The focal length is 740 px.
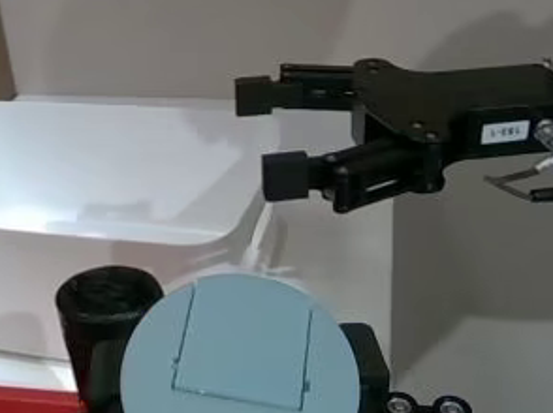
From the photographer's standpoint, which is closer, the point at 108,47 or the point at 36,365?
the point at 36,365

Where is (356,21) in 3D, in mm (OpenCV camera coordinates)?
(91, -213, 844)

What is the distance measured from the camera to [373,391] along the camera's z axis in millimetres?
172

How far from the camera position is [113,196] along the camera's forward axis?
65.9cm

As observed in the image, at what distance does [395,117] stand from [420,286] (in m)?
0.758

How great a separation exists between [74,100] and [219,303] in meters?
0.819

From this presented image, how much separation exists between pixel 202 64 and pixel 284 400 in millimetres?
766

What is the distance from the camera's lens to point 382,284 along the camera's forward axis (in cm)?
59.3

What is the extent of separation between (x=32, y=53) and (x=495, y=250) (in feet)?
2.131

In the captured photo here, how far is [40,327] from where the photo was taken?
501 millimetres

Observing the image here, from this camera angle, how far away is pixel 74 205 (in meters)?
0.670

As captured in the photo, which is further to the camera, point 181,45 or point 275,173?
point 181,45

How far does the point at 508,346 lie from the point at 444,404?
3.162ft

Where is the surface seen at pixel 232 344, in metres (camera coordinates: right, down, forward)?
(-0.010, 0.030, 0.167)

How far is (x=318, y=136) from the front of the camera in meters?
0.808

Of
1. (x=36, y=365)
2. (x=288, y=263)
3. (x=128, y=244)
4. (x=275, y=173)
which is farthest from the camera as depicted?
(x=288, y=263)

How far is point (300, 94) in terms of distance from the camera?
0.362 m

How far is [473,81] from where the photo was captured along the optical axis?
344mm

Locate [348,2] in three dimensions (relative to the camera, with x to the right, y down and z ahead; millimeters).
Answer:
(82, -232, 834)

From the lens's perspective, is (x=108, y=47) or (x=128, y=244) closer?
(x=128, y=244)

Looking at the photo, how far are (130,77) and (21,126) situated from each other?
0.293 meters

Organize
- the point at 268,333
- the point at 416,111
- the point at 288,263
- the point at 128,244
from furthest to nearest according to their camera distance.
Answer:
the point at 288,263 → the point at 128,244 → the point at 416,111 → the point at 268,333

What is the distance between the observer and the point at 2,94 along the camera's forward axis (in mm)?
912
